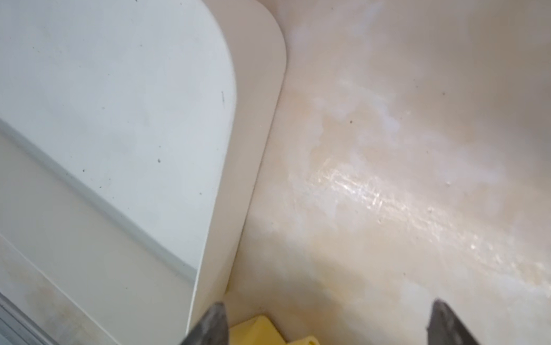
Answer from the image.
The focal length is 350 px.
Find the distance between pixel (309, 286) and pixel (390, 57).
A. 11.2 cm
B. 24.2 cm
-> A
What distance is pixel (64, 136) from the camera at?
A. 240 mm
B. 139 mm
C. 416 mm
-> A
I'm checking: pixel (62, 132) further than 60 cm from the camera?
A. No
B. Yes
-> A
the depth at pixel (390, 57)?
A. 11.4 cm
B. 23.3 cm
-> A
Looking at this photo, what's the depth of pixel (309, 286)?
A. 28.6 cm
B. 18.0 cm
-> B
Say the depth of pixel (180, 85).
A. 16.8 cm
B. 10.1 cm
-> A
